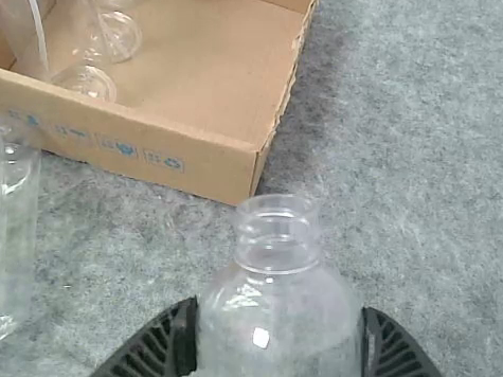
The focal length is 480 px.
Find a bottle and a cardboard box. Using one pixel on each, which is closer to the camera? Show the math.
Bottle: pixel (280, 330), depth ≈ 13.2 cm
Cardboard box: pixel (191, 93), depth ≈ 28.3 cm
Comparison: 13.2 < 28.3
Closer: bottle
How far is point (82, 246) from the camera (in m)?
0.236
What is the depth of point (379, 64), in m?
0.302
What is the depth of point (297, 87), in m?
0.289
